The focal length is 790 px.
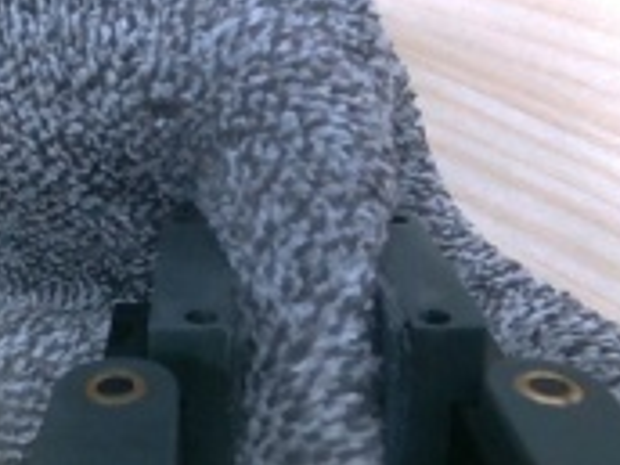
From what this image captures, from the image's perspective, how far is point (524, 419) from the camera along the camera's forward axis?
0.215 ft

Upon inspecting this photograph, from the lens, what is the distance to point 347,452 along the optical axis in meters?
0.067

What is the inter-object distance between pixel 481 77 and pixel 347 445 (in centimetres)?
12.2

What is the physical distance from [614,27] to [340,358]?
14.0cm

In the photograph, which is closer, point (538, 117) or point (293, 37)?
point (293, 37)

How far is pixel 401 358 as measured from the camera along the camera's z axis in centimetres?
6.9

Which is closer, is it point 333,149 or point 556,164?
point 333,149

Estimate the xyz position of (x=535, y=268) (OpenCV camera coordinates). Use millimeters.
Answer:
(42, 7, 155)

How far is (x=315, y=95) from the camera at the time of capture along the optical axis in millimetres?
78

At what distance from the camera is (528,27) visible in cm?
17.9

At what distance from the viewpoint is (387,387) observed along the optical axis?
7.1cm

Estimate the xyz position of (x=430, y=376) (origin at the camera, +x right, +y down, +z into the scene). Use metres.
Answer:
(0.010, 0.012, 0.068)

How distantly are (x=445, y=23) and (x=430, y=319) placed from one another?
0.404 ft

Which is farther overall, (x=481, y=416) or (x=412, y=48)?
(x=412, y=48)

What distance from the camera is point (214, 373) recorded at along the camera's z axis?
64 millimetres

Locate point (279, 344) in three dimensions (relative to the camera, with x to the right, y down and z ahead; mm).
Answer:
(-3, 10, 70)

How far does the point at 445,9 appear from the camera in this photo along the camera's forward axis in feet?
0.591

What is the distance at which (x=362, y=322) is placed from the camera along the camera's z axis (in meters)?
0.071

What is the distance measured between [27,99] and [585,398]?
0.205ft
